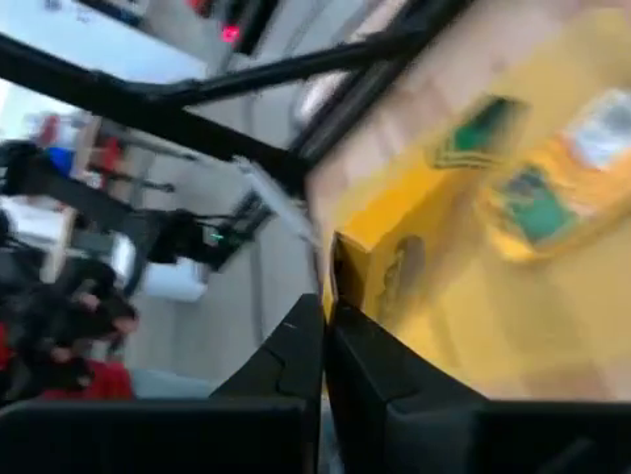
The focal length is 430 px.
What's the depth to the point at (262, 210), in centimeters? The point at (262, 210) sits about 66.9 centimeters away.
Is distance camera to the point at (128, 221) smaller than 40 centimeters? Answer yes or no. no
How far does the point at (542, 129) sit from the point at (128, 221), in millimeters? Around 562 millimeters, point to point.
